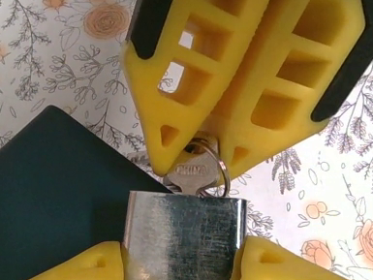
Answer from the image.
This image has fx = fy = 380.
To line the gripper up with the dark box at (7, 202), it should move 5.1 cm to the left and 0.3 cm up.
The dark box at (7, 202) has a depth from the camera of 11.1 cm.
